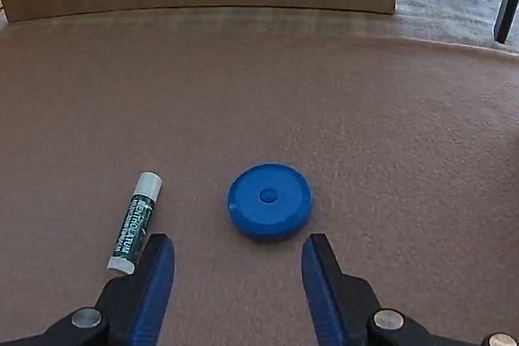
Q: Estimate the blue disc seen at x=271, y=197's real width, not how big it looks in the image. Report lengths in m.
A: 0.048m
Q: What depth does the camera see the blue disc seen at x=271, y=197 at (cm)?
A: 22.6cm
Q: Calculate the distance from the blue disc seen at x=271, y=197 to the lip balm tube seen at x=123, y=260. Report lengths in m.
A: 0.093m
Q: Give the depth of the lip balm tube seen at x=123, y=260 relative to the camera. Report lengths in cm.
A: 21.2cm
